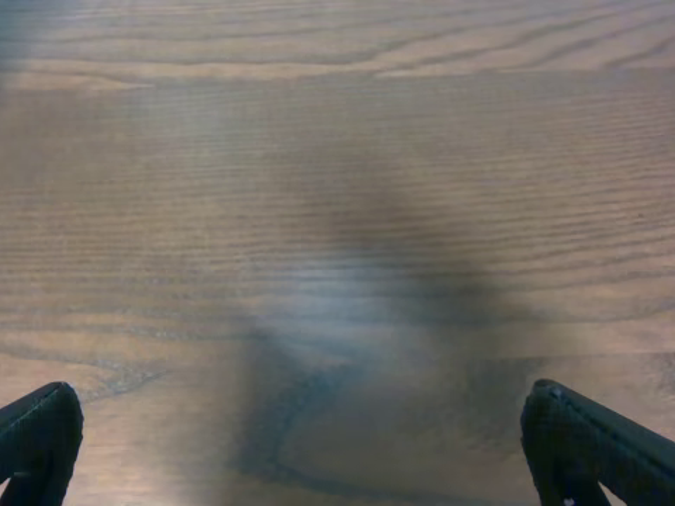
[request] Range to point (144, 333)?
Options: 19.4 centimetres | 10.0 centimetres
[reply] 19.4 centimetres
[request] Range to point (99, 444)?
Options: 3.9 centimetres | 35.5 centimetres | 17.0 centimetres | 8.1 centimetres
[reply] 17.0 centimetres
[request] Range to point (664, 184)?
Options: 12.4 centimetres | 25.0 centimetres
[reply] 25.0 centimetres
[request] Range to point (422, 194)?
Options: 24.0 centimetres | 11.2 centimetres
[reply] 24.0 centimetres
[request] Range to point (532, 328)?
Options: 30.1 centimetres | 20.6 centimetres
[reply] 20.6 centimetres
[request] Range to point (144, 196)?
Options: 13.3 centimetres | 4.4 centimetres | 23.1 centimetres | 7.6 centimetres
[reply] 23.1 centimetres
